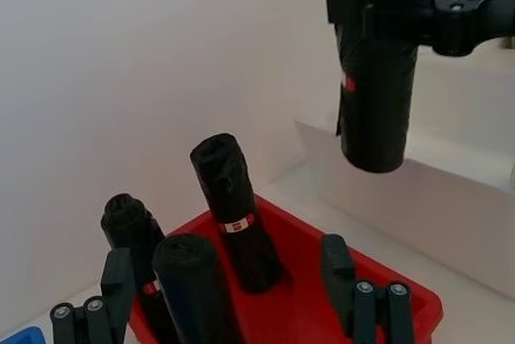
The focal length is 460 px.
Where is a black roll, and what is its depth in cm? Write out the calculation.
Location: (195, 289)
Opposite edges: (167, 305), (226, 286)
Apparent size = sqrt((226 - 167)^2 + (305 - 286)^2) = 62 px
Actual size ≈ 3.8 cm
Distance from the camera = focal length * actual size / apparent size = 460 * 3.8 / 62 = 28.2 cm
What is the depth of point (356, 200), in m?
0.495
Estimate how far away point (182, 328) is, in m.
0.288
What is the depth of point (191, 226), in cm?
47.8
